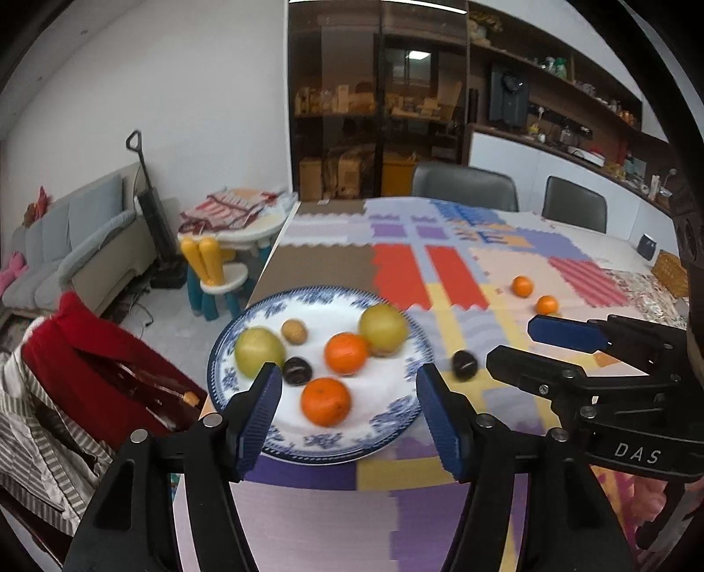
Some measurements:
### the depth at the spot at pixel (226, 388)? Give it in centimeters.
Its depth is about 22 cm.

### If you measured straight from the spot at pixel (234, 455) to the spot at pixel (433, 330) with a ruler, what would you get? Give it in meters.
It comes to 0.27 m.

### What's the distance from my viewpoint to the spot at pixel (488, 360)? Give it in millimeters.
Roughly 128 mm from the viewpoint.

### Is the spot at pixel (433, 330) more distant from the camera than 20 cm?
yes

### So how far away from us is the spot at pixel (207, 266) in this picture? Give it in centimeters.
Somewhere near 112 cm.

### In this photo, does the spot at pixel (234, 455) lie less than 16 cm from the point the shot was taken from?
yes

